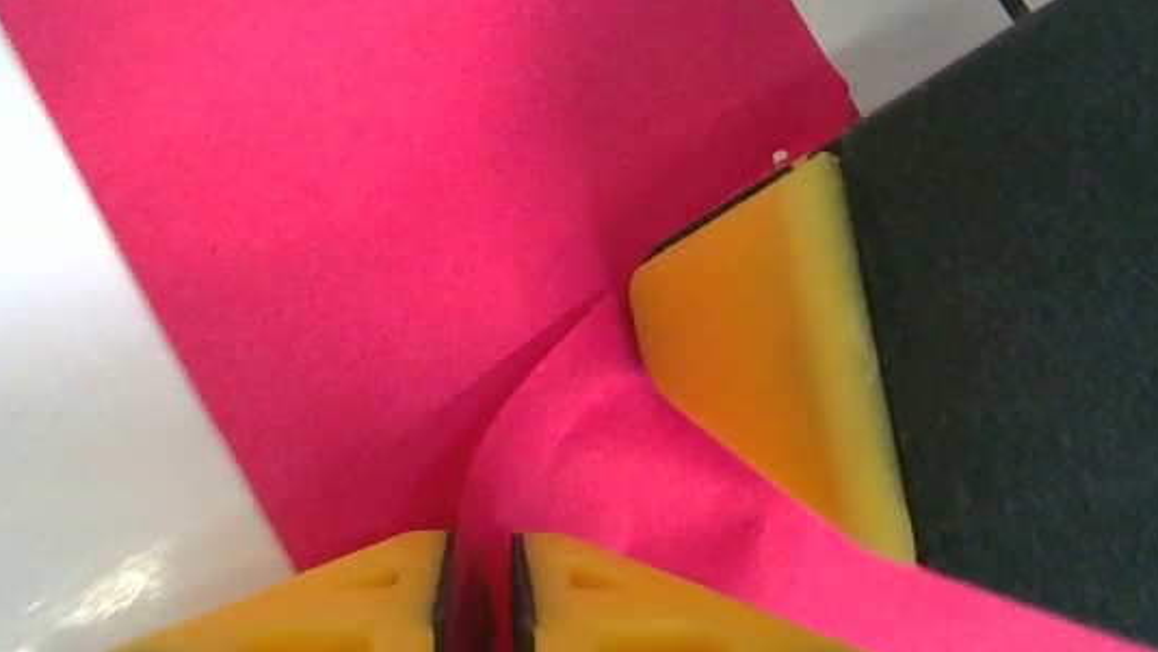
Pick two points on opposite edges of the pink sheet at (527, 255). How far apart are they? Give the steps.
Physical size ≈ 9.5 cm
Endpoints: (219, 428), (841, 80)
Size in pixels = √((841 - 219)² + (428 - 80)²) = 713 px
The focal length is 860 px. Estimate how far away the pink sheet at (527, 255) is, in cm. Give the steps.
Distance = focal length · physical size / size in pixels = 860 · 9.5 / 713 = 11.5 cm
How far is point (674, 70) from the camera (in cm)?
11.5
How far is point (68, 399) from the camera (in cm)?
9.4
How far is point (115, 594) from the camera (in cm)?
9.2
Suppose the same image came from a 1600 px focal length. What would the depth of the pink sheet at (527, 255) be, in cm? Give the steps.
Distance = focal length · physical size / size in pixels = 1600 · 9.5 / 713 = 21.3 cm
